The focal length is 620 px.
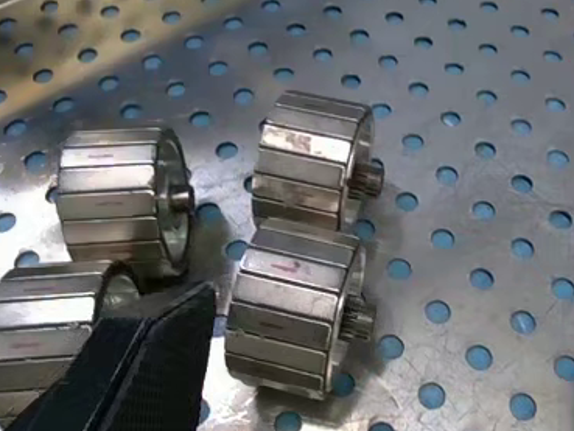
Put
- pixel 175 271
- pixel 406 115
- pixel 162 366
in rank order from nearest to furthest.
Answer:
pixel 162 366 < pixel 175 271 < pixel 406 115

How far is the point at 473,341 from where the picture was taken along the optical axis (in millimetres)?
143

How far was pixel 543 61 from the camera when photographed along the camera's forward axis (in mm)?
192

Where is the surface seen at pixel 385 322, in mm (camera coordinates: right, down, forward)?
(24, 26, 147)

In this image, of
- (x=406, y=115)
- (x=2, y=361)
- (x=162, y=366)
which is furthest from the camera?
(x=406, y=115)

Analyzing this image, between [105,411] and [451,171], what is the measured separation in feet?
0.414

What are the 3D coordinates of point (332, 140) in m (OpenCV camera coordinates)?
(0.010, -0.016, 0.135)

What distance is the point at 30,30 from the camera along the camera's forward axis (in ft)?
0.697

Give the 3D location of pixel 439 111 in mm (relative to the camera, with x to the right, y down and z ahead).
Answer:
(46, -31, 183)

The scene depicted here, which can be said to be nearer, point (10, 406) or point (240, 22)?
point (10, 406)

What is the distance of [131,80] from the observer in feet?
0.649

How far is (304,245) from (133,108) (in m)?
0.092

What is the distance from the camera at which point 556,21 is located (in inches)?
7.99

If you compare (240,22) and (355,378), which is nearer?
(355,378)

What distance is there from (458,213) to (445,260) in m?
0.015

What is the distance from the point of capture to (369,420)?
135 millimetres

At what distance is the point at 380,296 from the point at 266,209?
3.6 centimetres

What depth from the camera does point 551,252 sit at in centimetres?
15.4

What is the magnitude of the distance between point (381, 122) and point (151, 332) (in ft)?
0.388

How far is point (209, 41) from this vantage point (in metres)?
0.206

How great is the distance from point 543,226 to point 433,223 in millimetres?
29

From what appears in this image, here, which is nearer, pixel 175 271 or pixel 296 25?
pixel 175 271

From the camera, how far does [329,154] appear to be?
0.134m
